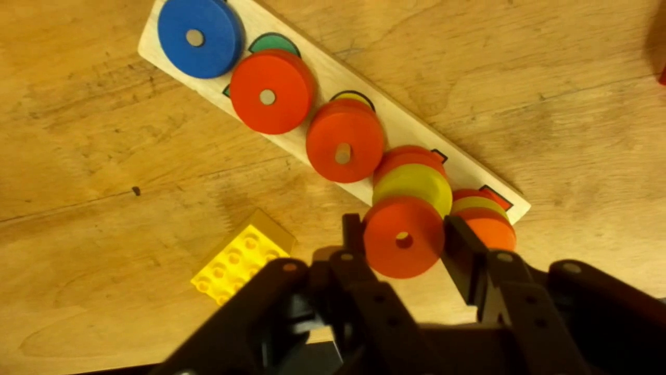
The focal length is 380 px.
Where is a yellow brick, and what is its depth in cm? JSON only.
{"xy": [242, 265], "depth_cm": 22.9}
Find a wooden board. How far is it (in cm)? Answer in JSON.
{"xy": [404, 129], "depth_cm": 19.5}
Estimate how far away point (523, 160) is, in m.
0.207
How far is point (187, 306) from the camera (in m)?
0.278
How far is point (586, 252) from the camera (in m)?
0.231
